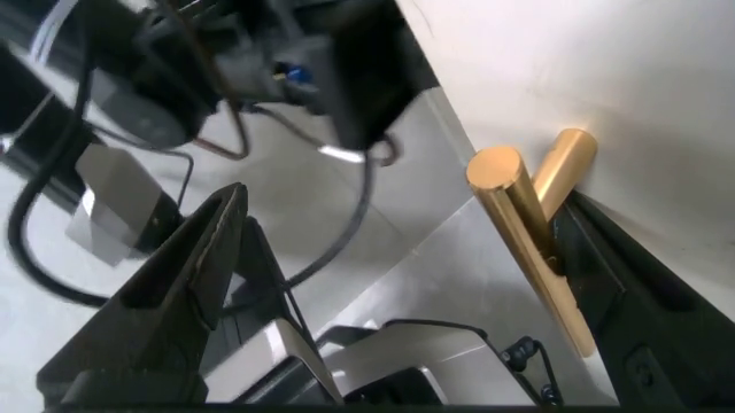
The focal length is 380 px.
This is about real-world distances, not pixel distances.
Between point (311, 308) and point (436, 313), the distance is 37.0 centimeters.
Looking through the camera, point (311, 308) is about 112.5 centimeters away.
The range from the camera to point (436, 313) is 102.0 centimeters.
